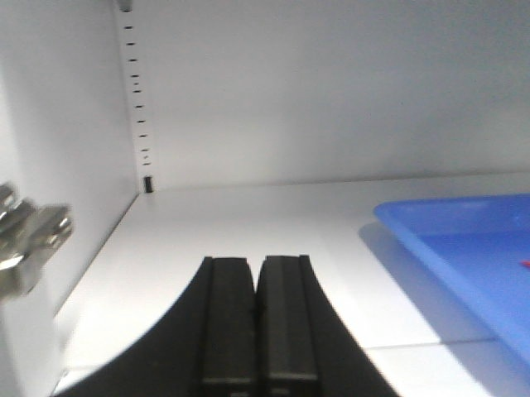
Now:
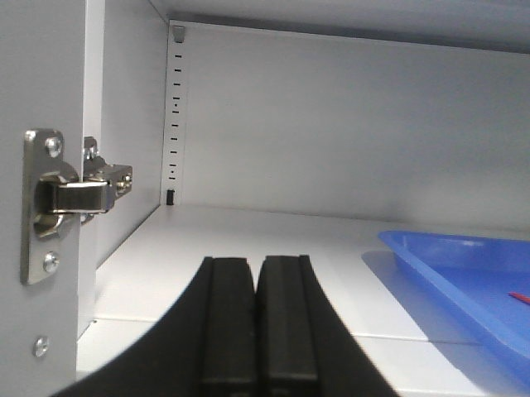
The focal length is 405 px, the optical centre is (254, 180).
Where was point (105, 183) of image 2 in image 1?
[21, 257]
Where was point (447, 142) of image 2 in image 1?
[440, 85]
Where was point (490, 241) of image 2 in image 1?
[495, 198]
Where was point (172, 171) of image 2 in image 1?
[146, 156]
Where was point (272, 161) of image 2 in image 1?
[253, 131]
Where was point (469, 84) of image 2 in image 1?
[460, 17]
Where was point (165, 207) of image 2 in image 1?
[145, 195]
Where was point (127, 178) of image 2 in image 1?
[62, 224]
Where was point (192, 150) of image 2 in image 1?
[164, 130]
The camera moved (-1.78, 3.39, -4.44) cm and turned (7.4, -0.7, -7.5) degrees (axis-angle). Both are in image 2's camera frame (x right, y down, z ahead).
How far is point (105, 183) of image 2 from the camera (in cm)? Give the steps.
In image 1: (21, 257)
Lens distortion: small
With the camera's turn undone = (21, 257) rotated by (-7.4, 0.7, 7.5) degrees = (9, 280)
Parallax in y = 280 - 183 = 97 px
Pixels from centre = 280 - 180 = 100 px
Depth = (focal length * move down - pixels from centre * move ahead) / parallax = (405 * 3.39 - 100 * (-4.44)) / 97 = (1372.95 - (-444)) / 97 = 1816.95 / 97 = 18.7 cm
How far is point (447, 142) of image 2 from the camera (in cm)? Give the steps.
In image 1: (440, 85)
Lens distortion: small
With the camera's turn undone = (440, 85) rotated by (-7.4, 0.7, 7.5) degrees = (450, 163)
Parallax in y = 163 - 142 = 21 px
Pixels from centre = 163 - 180 = -17 px
Depth = (focal length * move down - pixels from centre * move ahead) / parallax = (405 * 3.39 - (-17) * (-4.44)) / 21 = (1372.95 - 75.48) / 21 = 1297.47 / 21 = 61.8 cm
